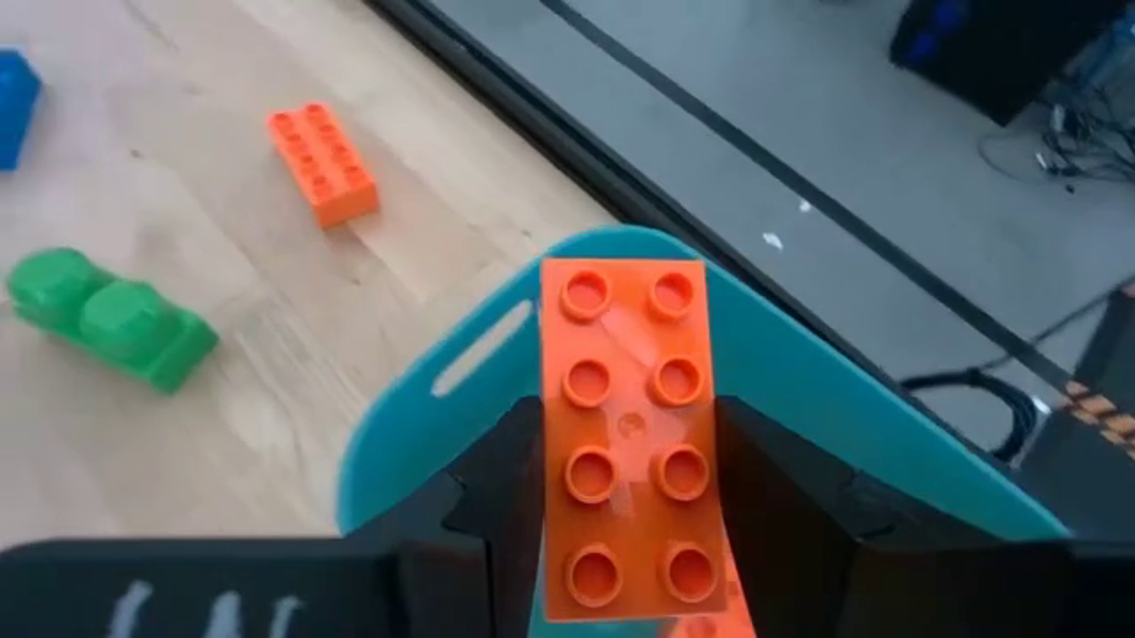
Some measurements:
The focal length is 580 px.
Q: In a coordinate system for this image where y increases upward, would the green block at (103, 311) get a lower y value than the orange block at (632, 507)?
Options: yes | no
A: no
Q: Suppose the picture is mirrored left-to-right. Is the orange block at (632, 507) then to the left or right of the green block at (103, 311)?
Options: right | left
A: left
Q: If the image were flipped horizontally, which would be further left, the green block at (103, 311) or the orange block at (632, 507)?
Options: the orange block | the green block
A: the orange block
Q: If the orange block at (632, 507) and the green block at (103, 311) swapped places, would the orange block at (632, 507) end up closer to the camera than it is now?
Options: no | yes
A: no
Q: Assuming they are the same real size, which would fill more of this camera's frame, the green block at (103, 311) or the orange block at (632, 507)?
Options: the orange block | the green block
A: the orange block
